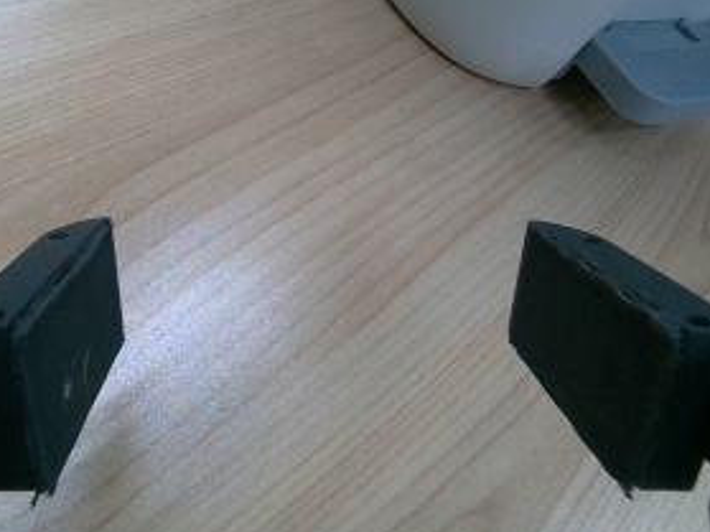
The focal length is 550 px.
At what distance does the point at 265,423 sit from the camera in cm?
13.2

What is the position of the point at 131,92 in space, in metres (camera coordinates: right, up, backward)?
(-0.070, 0.055, -0.165)

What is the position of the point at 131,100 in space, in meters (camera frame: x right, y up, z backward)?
(-0.070, 0.052, -0.164)

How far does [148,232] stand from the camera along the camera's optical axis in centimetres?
14.5

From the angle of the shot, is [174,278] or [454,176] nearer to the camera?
[174,278]

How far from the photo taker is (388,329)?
15.6cm

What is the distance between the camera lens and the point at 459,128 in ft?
0.673

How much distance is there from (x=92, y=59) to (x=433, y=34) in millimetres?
127

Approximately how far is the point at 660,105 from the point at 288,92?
124mm

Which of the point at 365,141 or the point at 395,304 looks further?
the point at 365,141

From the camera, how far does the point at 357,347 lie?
15.0 centimetres

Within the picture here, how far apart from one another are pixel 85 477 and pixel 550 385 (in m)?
0.096

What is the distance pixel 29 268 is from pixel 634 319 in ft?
0.290

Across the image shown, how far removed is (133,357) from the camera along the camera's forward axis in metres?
0.128

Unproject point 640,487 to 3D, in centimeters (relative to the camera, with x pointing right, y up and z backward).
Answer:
(4.0, -3.1, -8.4)

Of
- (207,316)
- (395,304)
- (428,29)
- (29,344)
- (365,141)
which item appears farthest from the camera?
(428,29)

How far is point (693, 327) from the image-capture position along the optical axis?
3.00 inches

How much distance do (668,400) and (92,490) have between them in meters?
0.108

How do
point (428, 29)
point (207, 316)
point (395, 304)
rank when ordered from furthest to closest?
point (428, 29) → point (395, 304) → point (207, 316)

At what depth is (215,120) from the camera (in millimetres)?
171

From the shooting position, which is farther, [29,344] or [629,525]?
[629,525]

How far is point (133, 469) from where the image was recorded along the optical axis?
0.117m

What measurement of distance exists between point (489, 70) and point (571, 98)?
40mm
